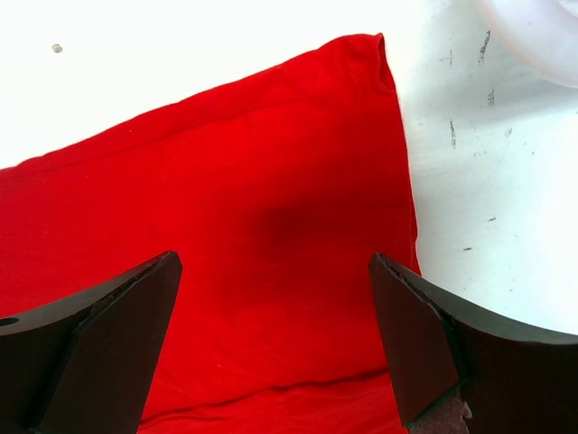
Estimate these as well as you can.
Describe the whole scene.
A piece of bright red fabric lies on a white surface marked with small dark scuffs. Two dark gripper fingers reach in from the lower left and lower right, over the fabric. Part of a rounded white object shows in the top right corner.
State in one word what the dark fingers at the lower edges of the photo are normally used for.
Gripping
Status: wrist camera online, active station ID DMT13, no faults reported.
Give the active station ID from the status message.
DMT13
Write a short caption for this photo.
Red cloth between gripper fingers
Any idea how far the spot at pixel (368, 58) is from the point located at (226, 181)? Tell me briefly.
Looks like 10.5 centimeters.
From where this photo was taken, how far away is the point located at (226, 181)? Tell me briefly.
I'd say 21.4 centimeters.
